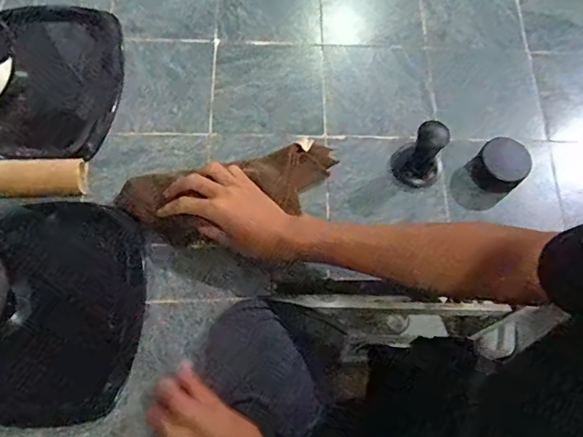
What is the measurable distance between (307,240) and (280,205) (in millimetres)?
83

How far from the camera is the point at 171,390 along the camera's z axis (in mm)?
490

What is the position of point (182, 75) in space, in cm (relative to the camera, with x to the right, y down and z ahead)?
(-14.7, -19.3, 69.9)

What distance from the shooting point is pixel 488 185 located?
2.114 feet

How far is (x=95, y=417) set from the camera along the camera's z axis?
0.536 meters

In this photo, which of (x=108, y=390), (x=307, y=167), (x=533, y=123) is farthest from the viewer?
(x=533, y=123)

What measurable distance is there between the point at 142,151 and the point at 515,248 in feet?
1.482

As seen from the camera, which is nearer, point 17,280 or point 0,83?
point 17,280

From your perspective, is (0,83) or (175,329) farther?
(0,83)

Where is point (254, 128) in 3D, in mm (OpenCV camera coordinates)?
(-49, -118, 673)

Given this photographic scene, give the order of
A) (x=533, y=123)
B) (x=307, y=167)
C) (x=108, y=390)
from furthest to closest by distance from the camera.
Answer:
(x=533, y=123)
(x=307, y=167)
(x=108, y=390)

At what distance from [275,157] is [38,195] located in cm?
28.7

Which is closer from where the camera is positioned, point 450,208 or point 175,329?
point 175,329

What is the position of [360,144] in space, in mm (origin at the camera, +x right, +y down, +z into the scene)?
(90, -97, 674)

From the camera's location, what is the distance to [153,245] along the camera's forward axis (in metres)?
0.607

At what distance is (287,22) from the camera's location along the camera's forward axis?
0.746 m

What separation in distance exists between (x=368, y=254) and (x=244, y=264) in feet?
0.510

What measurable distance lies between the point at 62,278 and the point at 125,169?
0.496 feet

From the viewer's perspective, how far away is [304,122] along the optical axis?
67.8 cm

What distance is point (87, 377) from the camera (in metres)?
0.552

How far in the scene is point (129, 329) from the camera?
0.572m

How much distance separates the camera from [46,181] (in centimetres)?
61.7

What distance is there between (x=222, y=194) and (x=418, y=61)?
14.19 inches
